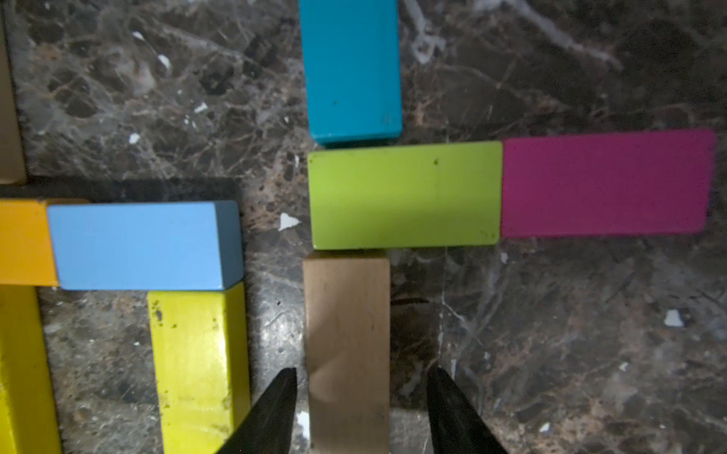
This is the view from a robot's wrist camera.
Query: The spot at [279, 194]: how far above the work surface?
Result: The spot at [279, 194] is 0.0 centimetres above the work surface.
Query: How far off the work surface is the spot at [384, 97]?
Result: The spot at [384, 97] is 1.5 centimetres above the work surface.
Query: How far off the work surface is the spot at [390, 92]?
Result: Relative to the work surface, the height of the spot at [390, 92] is 1.5 centimetres.
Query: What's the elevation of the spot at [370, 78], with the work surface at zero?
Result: Relative to the work surface, the height of the spot at [370, 78] is 1.5 centimetres.
